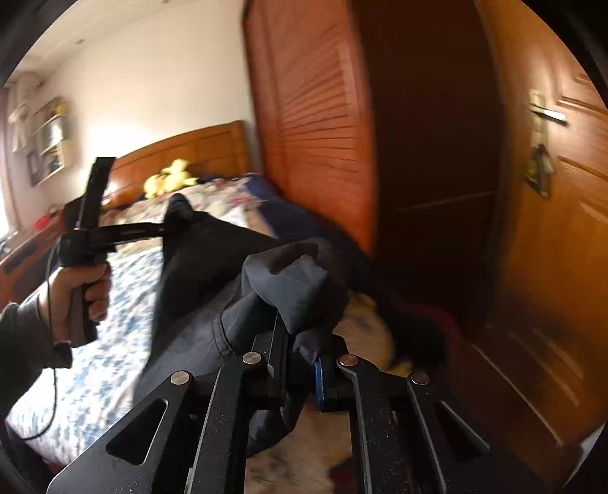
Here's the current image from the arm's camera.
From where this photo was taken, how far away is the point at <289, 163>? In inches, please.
About 38.2in.
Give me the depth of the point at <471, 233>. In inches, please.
About 21.5in.
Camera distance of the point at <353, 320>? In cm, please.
About 29.9cm.
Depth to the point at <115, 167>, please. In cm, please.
About 157.0cm.
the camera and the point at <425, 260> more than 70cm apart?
No.
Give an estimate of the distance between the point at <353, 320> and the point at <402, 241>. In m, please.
About 0.253m.
